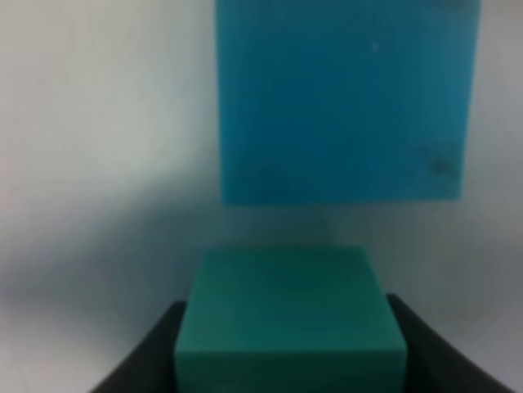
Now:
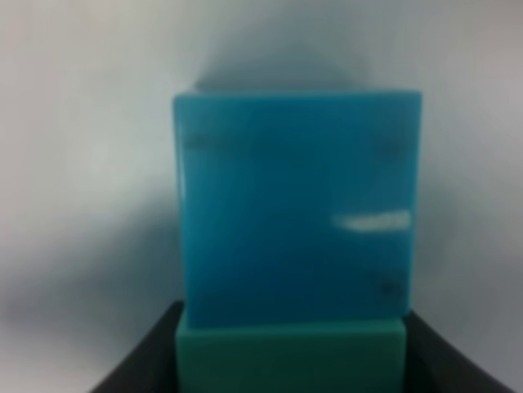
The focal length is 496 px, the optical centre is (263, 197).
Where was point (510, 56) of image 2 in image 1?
out of view
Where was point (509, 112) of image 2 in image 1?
out of view
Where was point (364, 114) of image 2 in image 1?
out of view
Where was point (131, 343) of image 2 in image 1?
on the gripper
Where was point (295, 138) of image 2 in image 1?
out of view
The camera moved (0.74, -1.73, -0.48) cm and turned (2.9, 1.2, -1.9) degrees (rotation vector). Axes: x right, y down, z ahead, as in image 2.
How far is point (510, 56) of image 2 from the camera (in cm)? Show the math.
In image 1: out of view, so can't triangulate
Estimated depth ≈ 11.7 cm
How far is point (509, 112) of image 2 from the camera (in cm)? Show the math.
In image 1: out of view, so can't triangulate
Estimated depth ≈ 12.0 cm
